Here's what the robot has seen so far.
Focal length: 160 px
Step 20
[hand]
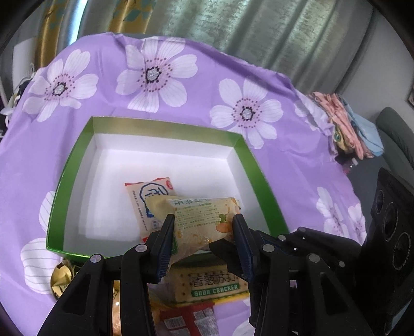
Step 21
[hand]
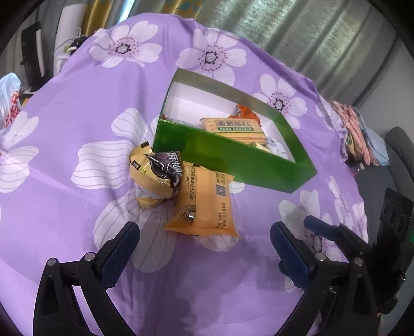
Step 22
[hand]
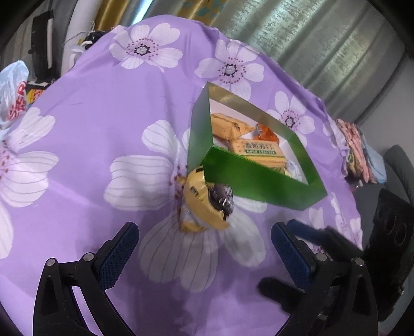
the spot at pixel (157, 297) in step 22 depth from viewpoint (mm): 105
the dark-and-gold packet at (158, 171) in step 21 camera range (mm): 136
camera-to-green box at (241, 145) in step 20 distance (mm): 288
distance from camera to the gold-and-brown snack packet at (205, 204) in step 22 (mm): 139
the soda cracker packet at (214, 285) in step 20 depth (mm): 157
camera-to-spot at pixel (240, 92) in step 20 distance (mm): 419
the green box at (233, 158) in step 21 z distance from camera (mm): 193
